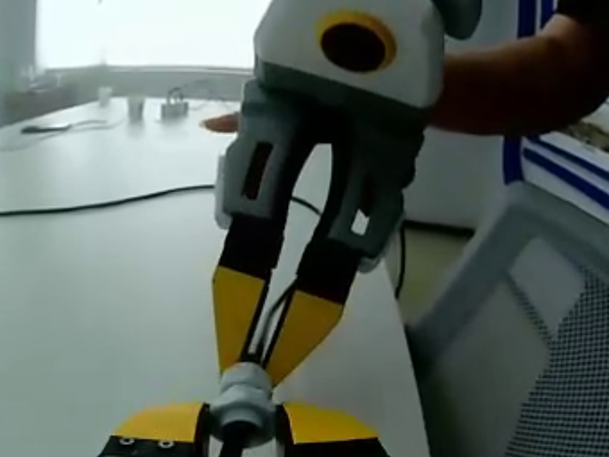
Input: how much deeper in the frame is the spot at pixel x=233, y=25 than the gland seen at x=242, y=398
Measure in centimeters.
Output: 200.0 cm.
Input: Say the depth of the spot at pixel x=17, y=316. Measure in centimeters.
Output: 25.4 cm.
Input: Work out how far the spot at pixel x=434, y=332 is from the camera's viewpoint. Measure in centimeters.
Output: 31.8 cm.
